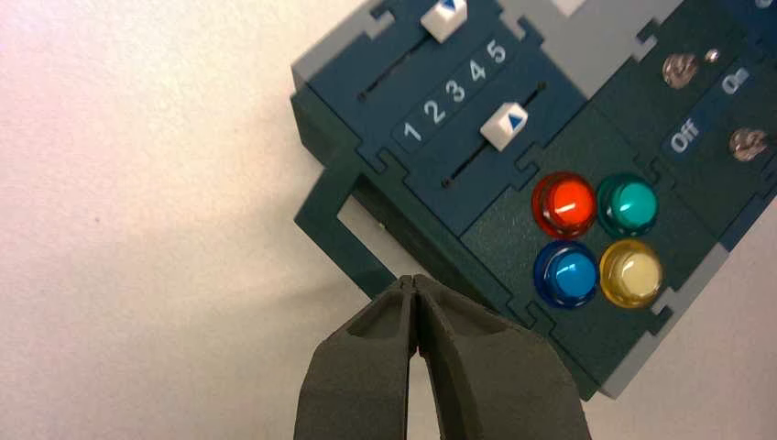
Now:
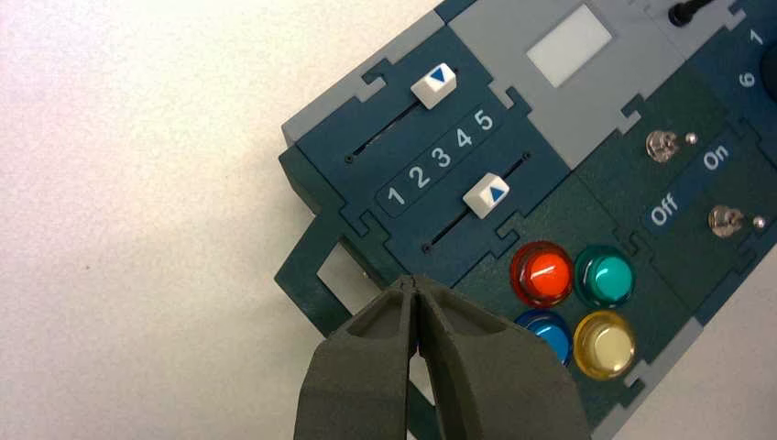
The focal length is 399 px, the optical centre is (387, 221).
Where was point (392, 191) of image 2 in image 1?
[408, 127]
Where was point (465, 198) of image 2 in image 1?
[483, 129]
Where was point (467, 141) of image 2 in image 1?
[481, 74]
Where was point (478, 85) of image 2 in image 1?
[489, 16]
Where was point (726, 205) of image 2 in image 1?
[748, 128]
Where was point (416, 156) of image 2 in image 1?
[430, 91]
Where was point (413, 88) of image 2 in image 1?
[423, 20]
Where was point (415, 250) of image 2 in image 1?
[435, 185]
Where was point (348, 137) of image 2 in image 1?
[360, 73]
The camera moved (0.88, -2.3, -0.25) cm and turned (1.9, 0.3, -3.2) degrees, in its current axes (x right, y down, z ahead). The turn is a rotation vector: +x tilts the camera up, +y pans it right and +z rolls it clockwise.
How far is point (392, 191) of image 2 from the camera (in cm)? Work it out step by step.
Same point in image 1: (408, 127)
Lens distortion: small
Without the rotation = (408, 127) rotated by (-1.9, -0.3, 3.2) degrees = (411, 142)
Shift in y = 142 − 191 = -49 px
Pixels from centre = 142 − 221 = -79 px
Depth = (focal length × move down − pixels from centre × move ahead) / shift = (399 × (-2.3) − (-79) × (-0.25)) / (-49) = (-917.7 − 19.75) / (-49) = -937.45 / (-49) = 19.1 cm
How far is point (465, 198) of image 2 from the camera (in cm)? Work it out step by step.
Same point in image 1: (483, 129)
Lens distortion: small
Without the rotation = (483, 129) rotated by (-1.9, -0.3, 3.2) degrees = (485, 148)
Shift in y = 148 − 198 = -50 px
Pixels from centre = 148 − 221 = -73 px
Depth = (focal length × move down − pixels from centre × move ahead) / shift = (399 × (-2.3) − (-73) × (-0.25)) / (-50) = (-917.7 − 18.25) / (-50) = -935.95 / (-50) = 18.7 cm
